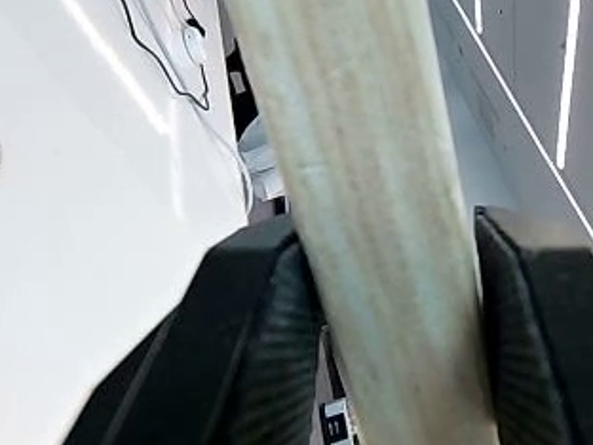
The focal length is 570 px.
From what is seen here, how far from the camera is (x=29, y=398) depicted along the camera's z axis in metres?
0.36

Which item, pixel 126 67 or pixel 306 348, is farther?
pixel 126 67

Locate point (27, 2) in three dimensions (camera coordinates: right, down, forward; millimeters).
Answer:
(-219, -184, 514)

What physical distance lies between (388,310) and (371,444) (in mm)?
23

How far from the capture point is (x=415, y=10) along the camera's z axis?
7.1cm

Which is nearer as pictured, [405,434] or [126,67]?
[405,434]

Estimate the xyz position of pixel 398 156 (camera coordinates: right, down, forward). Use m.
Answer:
(0.014, -0.009, 0.076)

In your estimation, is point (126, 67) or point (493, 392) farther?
point (126, 67)

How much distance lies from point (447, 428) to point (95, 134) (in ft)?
1.71

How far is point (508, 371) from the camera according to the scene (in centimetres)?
7.1

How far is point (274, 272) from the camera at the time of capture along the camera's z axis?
7.7 cm

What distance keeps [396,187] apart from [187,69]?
909mm

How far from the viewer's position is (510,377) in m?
0.07

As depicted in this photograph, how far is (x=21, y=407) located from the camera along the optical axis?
14.02 inches

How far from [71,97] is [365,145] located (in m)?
0.51

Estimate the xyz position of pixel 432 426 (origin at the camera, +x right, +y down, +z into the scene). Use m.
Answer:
(0.021, 0.031, 0.086)

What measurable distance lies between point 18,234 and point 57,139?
11.3 centimetres

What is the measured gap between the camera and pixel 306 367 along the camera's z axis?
3.26 inches

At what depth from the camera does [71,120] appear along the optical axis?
0.52 metres

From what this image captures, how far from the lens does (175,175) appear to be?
0.72 m

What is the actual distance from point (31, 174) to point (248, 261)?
1.300 ft
